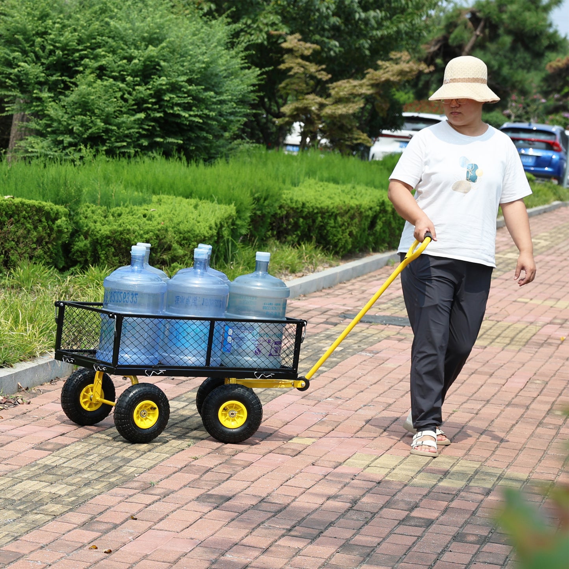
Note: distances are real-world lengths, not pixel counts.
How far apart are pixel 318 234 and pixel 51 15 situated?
4.83m

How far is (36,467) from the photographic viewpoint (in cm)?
727

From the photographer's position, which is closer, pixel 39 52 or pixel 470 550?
pixel 470 550

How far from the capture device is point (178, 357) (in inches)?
319

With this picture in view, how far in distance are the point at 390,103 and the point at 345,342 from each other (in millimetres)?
25927

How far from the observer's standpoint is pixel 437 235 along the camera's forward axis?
26.6 ft

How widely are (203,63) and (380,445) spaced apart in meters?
13.4

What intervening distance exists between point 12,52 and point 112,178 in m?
4.98

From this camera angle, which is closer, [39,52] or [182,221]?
[182,221]

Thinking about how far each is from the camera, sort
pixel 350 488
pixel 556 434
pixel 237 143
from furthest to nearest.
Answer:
1. pixel 237 143
2. pixel 556 434
3. pixel 350 488

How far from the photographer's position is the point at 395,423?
924cm

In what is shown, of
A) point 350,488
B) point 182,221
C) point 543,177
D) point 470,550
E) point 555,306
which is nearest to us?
point 470,550

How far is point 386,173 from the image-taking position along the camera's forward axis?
24875 millimetres

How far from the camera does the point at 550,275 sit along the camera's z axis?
21130 mm

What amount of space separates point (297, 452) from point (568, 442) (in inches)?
269

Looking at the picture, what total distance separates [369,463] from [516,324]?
7.50m

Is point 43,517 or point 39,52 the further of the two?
point 39,52

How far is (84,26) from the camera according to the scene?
20599 millimetres

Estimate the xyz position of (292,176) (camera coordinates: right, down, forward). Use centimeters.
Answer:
(11, -145, 2065)

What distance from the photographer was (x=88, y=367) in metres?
7.90

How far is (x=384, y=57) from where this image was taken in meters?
38.2

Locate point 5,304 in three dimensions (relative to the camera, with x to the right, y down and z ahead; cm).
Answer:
(-200, 14, 1104)

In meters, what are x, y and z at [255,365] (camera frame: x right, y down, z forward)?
(-0.15, 0.43, 8.20)
